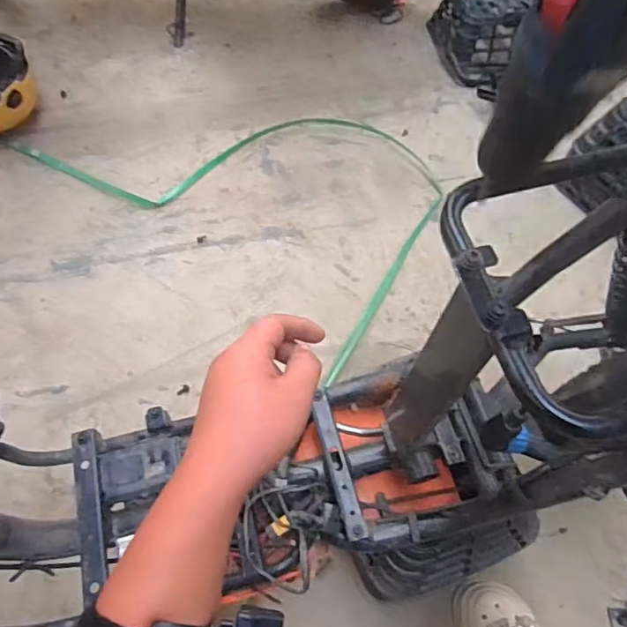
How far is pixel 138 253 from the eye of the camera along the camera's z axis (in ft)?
3.831

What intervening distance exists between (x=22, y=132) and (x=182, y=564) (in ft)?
4.279

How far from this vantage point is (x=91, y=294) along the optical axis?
1.112 metres

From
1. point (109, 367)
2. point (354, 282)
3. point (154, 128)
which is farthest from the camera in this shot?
point (154, 128)

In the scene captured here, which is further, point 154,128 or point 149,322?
point 154,128

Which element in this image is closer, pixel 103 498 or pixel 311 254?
pixel 103 498

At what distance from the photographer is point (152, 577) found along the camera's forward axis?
1.023 feet

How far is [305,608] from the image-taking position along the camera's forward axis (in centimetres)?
86.0

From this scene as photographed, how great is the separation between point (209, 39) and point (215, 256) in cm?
72.6

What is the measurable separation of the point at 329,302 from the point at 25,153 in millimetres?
795

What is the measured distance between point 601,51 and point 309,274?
930mm

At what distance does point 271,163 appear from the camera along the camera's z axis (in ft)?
4.326

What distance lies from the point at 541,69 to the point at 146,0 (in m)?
1.675

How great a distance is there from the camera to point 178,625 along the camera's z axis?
0.308m

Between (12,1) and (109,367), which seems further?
(12,1)

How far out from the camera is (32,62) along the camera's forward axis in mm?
1466

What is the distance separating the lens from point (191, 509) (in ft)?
1.080

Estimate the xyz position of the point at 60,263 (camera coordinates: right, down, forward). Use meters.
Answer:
(-0.525, -0.101, 1.135)

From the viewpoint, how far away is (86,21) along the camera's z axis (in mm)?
1573

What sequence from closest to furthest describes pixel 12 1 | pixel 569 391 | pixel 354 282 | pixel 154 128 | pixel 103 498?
1. pixel 103 498
2. pixel 569 391
3. pixel 354 282
4. pixel 154 128
5. pixel 12 1

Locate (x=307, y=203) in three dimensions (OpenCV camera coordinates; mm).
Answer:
(-18, -242, 1260)

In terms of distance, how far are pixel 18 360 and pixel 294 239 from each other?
599mm

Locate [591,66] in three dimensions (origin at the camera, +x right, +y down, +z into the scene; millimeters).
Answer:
(116, -103, 247)
